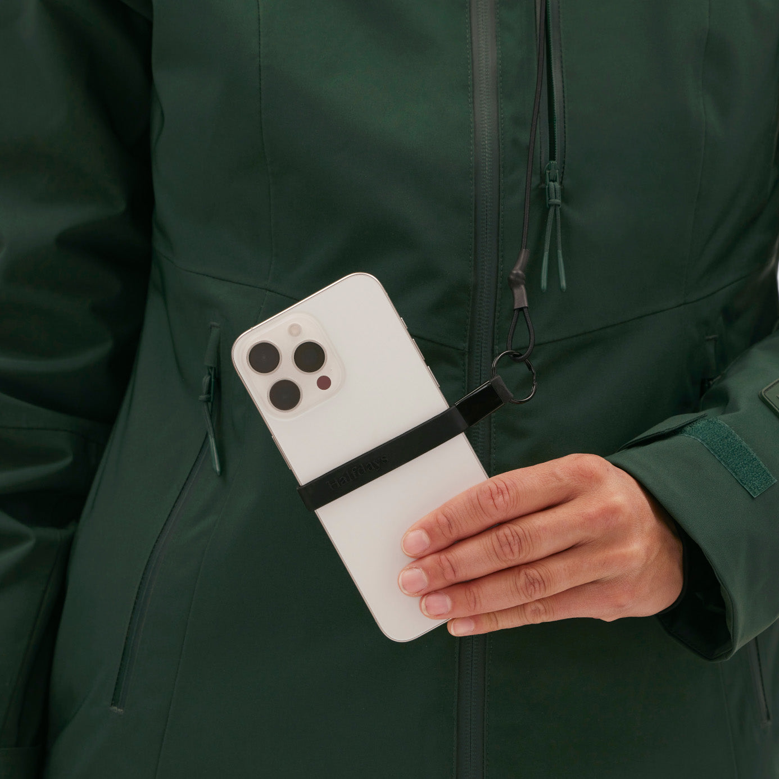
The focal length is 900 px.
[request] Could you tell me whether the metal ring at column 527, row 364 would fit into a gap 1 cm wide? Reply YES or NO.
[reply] NO
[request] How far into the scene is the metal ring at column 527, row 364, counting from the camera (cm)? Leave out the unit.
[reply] 43.6
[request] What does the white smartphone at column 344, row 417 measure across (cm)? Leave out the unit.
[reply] 7.9
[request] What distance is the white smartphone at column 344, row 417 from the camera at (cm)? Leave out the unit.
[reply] 42.0
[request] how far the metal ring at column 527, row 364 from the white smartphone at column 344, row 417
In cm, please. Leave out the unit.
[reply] 9.2
